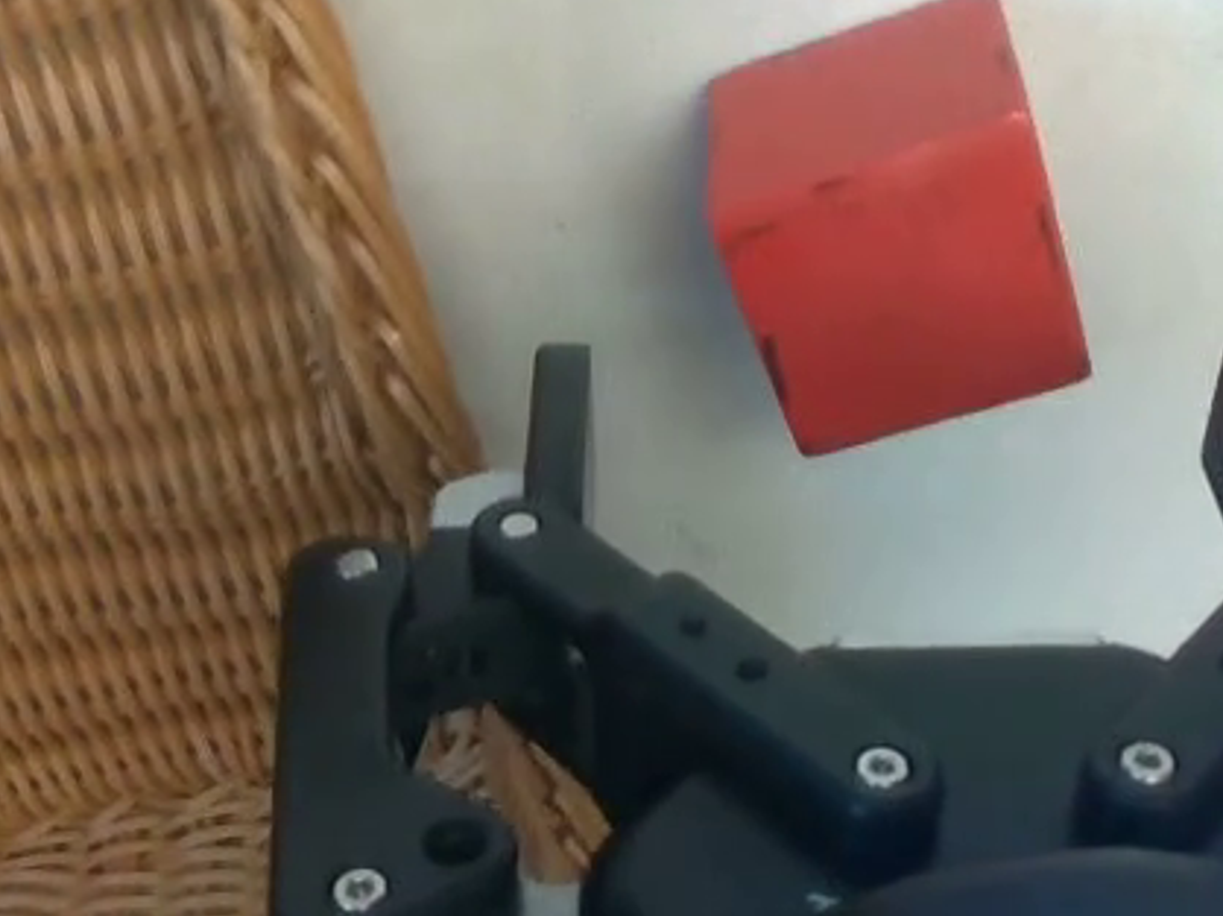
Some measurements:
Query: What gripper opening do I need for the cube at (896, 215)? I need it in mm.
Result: My estimate is 48 mm.
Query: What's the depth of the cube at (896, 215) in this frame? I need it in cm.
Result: That's 25.8 cm.
